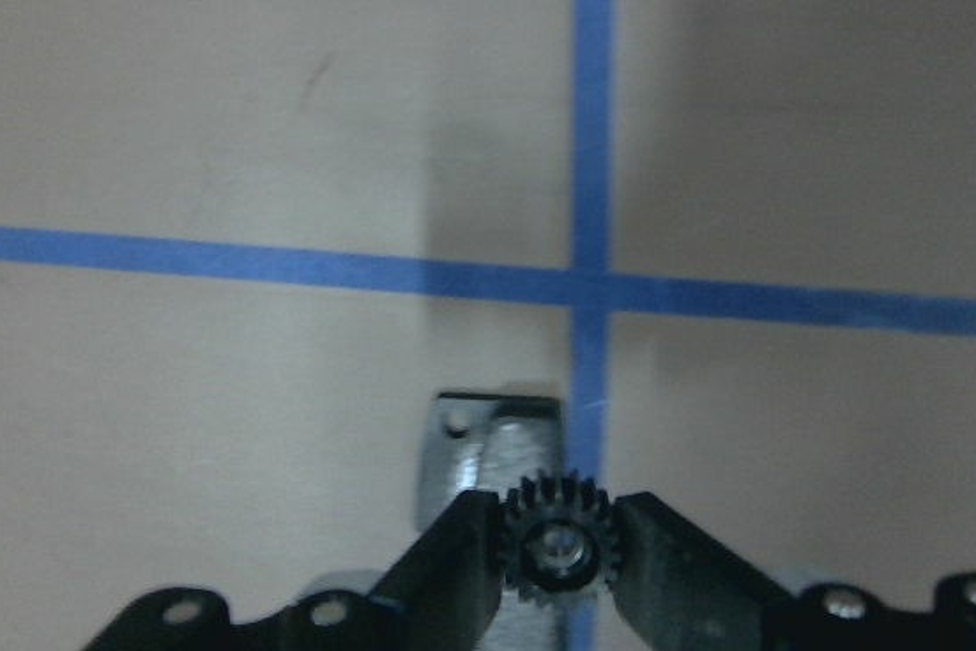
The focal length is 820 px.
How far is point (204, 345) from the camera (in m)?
0.206
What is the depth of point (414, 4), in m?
0.182
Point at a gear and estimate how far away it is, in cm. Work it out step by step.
Pixel: (561, 554)
Opposite edges: (503, 543), (618, 537)
Span in pixels = sqrt((618 - 503)^2 + (543 - 537)^2) = 115 px
Actual span: about 1.9 cm
Depth = focal length * actual span / span in pixels = 820 * 1.9 / 115 = 13.5 cm
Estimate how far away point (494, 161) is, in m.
0.188
